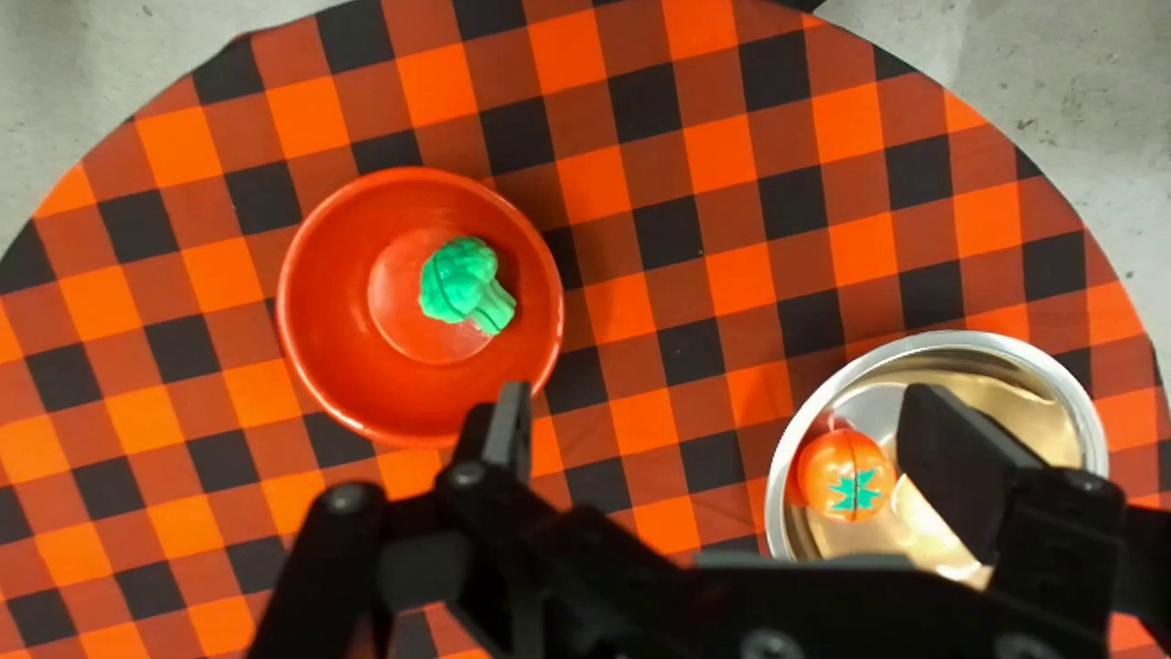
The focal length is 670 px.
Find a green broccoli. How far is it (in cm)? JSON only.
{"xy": [466, 284], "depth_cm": 39.7}
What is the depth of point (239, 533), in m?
0.474
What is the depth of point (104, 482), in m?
0.473
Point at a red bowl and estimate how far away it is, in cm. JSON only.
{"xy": [316, 348], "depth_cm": 41.4}
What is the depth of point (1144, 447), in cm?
47.1
